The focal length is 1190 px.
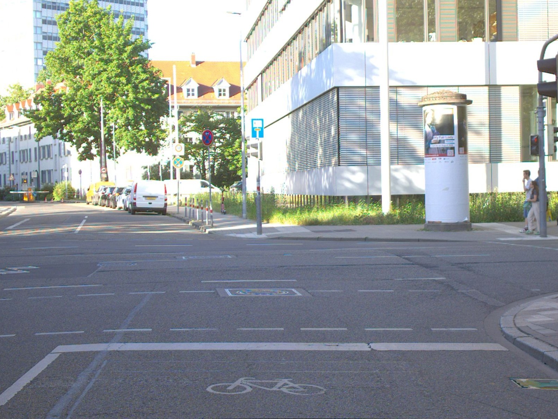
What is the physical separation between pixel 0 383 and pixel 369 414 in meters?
3.10

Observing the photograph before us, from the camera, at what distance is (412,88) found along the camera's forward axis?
47.2 m

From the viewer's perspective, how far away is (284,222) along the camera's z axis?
4332 centimetres

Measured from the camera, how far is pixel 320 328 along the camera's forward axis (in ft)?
42.4

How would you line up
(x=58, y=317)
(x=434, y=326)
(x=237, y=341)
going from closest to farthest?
(x=237, y=341), (x=434, y=326), (x=58, y=317)

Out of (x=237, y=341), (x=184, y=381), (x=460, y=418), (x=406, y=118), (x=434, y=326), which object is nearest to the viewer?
(x=460, y=418)

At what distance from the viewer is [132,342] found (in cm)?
1184

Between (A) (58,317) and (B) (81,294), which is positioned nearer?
(A) (58,317)

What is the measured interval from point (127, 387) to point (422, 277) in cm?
1066

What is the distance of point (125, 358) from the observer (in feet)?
35.1

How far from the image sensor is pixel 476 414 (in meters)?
8.31

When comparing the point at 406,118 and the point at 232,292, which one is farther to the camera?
the point at 406,118

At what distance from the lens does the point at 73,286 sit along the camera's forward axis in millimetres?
18300

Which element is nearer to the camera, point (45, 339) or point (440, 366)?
point (440, 366)

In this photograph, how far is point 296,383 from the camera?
946 cm

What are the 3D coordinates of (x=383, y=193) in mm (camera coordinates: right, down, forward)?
(4129, -618, 47016)

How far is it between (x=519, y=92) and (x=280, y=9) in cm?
2931

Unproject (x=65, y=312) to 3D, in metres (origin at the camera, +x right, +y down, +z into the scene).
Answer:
(-2.64, 1.26, 14.78)

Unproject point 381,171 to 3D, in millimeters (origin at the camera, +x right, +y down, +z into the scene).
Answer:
(4017, -1462, 47004)

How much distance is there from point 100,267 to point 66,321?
872 cm

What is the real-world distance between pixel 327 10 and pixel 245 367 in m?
43.2

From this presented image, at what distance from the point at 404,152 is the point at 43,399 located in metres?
39.2

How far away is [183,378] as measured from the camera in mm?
9666
